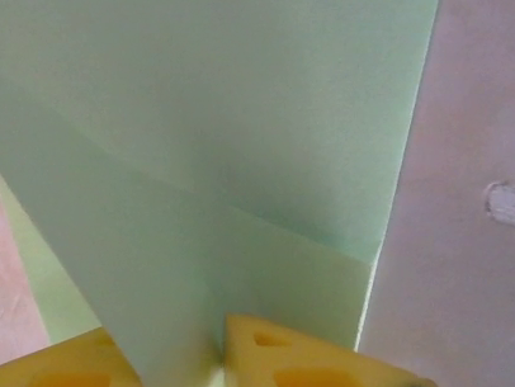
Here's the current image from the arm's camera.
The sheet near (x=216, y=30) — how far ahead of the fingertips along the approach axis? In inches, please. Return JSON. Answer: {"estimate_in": 1.4}
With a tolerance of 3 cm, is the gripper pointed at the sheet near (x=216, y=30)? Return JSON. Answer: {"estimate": false}
